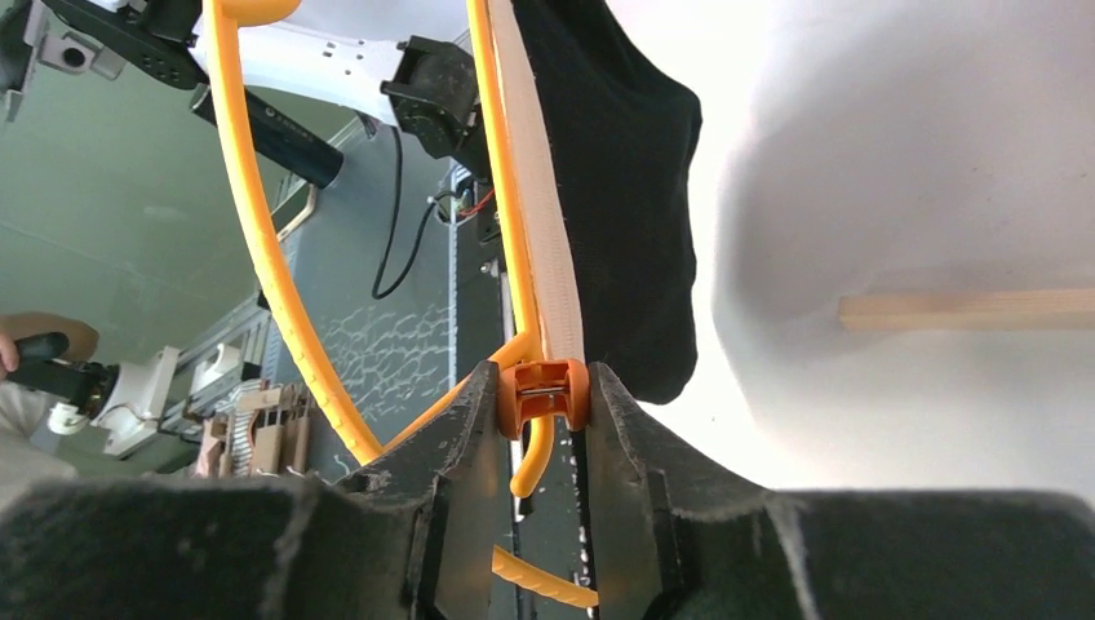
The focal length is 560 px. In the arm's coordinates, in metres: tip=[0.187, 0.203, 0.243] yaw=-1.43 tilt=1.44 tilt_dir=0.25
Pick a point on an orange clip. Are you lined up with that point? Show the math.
Orange clip: at (544, 392)
Where the gripper would land if lowered straight down: (809, 498)
Offset right in the image: about 0.008 m, after correcting for the viewing angle (in raw pixels, the point is left of the landing spot)
Offset up in the image: about -0.010 m, after correcting for the viewing angle (in raw pixels, the point is above the landing spot)
Image right, in the arm's axes = (cos(yaw), sin(yaw)) = (cos(-1.43), sin(-1.43)) = (0.140, -0.990)
Image up, in the arm's axes = (-sin(yaw), cos(yaw)) = (0.990, 0.140)
Move = offset right * image right + offset up * image up = 0.008 * (0.140, -0.990) + (-0.010) * (0.990, 0.140) = (-0.009, -0.009) m
Target = tip + move = (0.187, 0.203) + (-0.009, -0.009) = (0.178, 0.194) m
Length of the move = sqrt((-0.009)^2 + (-0.009)^2) = 0.013 m
Lined up (within 0.02 m)? 0.013 < 0.02, so yes
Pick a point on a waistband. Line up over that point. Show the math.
Waistband: at (549, 284)
Where the gripper would land if lowered straight down: (809, 498)
Offset right in the image: about -0.001 m
Offset up in the image: about 0.029 m
Image right, in the arm's axes = (cos(yaw), sin(yaw)) = (cos(-1.43), sin(-1.43)) = (0.140, -0.990)
Image up, in the arm's axes = (-sin(yaw), cos(yaw)) = (0.990, 0.140)
Move = offset right * image right + offset up * image up = -0.001 * (0.140, -0.990) + 0.029 * (0.990, 0.140) = (0.029, 0.005) m
Target = tip + move = (0.187, 0.203) + (0.029, 0.005) = (0.216, 0.208) m
Length of the move = sqrt(0.029^2 + 0.005^2) = 0.029 m
Lined up to begin with (within 0.02 m)? 0.029 >= 0.02, so no
